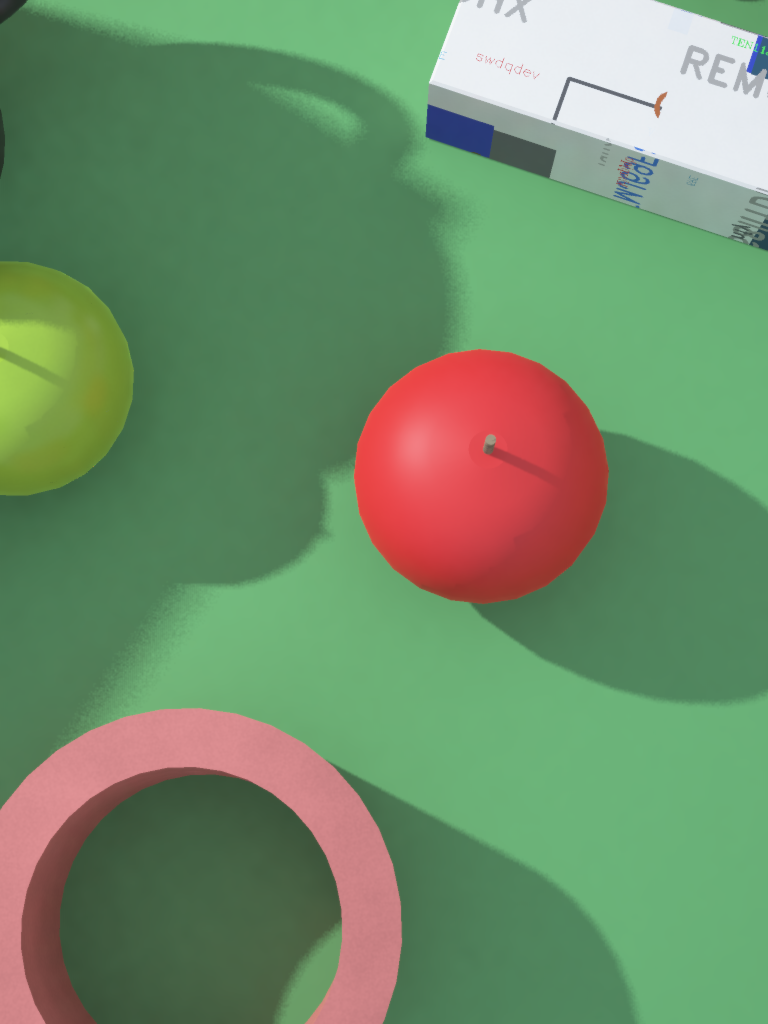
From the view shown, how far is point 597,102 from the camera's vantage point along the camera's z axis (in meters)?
0.444

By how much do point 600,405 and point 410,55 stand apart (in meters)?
0.119

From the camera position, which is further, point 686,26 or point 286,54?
point 286,54

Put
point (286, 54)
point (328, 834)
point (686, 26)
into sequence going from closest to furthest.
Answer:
point (328, 834) → point (686, 26) → point (286, 54)

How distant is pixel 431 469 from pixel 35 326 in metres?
0.105

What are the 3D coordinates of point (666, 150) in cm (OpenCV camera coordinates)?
(7.5, -9.6, 44.1)

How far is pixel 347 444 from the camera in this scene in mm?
463

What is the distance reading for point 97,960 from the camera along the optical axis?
17.15 inches

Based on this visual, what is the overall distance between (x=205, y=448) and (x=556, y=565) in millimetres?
109

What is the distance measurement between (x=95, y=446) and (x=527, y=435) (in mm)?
112

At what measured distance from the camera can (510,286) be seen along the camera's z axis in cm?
47.2

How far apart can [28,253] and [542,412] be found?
16.4 centimetres

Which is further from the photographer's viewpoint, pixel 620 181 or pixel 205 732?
pixel 620 181

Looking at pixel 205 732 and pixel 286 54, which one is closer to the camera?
pixel 205 732

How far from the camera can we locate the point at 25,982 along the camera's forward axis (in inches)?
15.28

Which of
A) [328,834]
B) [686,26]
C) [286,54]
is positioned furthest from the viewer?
[286,54]

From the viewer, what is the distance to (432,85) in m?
0.446

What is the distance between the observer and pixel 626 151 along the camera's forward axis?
44.4cm

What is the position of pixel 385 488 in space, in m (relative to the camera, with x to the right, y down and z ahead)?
(0.000, -0.006, 0.409)

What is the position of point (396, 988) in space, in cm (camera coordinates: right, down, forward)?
(0.3, 12.5, 43.4)

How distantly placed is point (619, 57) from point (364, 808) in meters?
0.211

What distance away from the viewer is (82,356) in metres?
0.416

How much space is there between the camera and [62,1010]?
0.409 m
